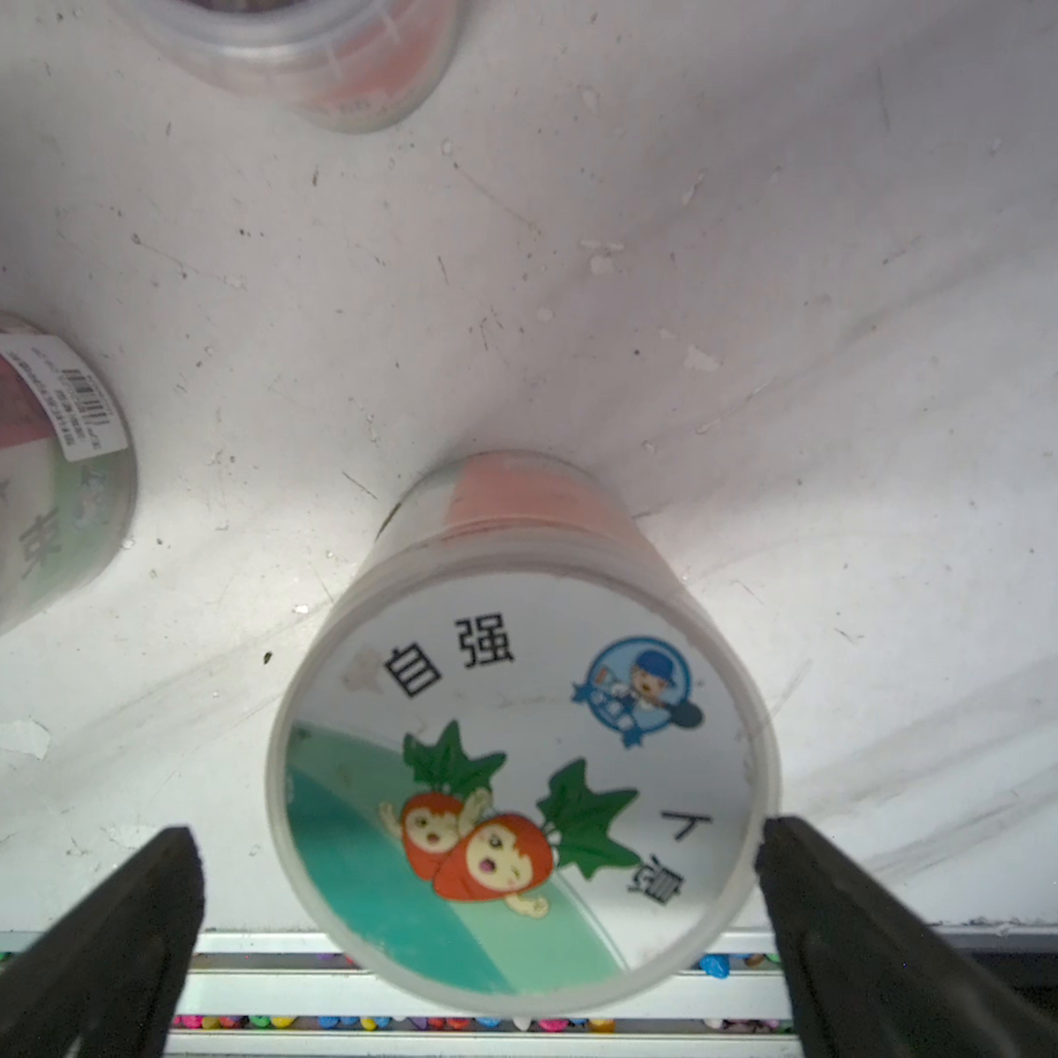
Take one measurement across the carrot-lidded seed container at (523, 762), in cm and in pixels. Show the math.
Real size ≈ 8.1 cm
Edge pixels: (323, 628), (752, 888)
Size in pixels = √((752 − 323)² + (888 − 628)²) = 502 px
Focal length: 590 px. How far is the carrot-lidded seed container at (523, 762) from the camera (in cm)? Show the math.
Distance = focal length × real size ÷ size in pixels = 590 × 8.1 ÷ 502 = 9.5 cm
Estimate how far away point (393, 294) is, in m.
0.158
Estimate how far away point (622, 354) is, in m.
0.160
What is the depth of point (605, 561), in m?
0.092
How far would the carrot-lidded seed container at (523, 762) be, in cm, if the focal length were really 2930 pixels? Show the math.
Distance = focal length × real size ÷ size in pixels = 2930 × 8.1 ÷ 502 = 47.3 cm
